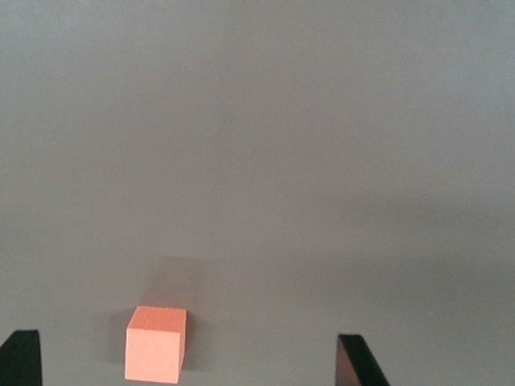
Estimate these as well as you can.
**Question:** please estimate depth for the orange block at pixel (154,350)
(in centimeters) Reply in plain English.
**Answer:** The z-distance from the camera to the orange block at pixel (154,350) is 55.8 centimeters.

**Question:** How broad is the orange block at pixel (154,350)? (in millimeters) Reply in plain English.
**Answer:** The real-world width of the orange block at pixel (154,350) is close to 64 millimeters.

